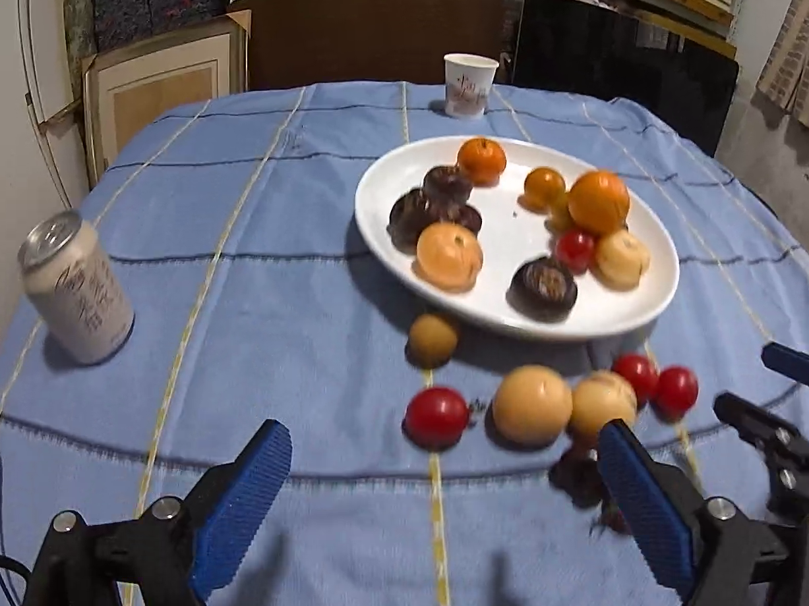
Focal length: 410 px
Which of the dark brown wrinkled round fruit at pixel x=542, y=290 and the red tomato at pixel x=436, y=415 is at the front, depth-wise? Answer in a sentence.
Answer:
The nearer to the camera, of the dark brown wrinkled round fruit at pixel x=542, y=290 and the red tomato at pixel x=436, y=415, is the red tomato.
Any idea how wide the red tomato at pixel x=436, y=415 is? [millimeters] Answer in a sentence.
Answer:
Width-wise, the red tomato at pixel x=436, y=415 comes in at 30mm.
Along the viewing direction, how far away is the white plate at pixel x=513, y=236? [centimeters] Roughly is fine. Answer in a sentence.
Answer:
The depth of the white plate at pixel x=513, y=236 is 31cm.
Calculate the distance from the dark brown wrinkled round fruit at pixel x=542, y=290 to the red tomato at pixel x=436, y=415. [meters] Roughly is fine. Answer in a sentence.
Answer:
Going straight from the dark brown wrinkled round fruit at pixel x=542, y=290 to the red tomato at pixel x=436, y=415 covers 0.11m.
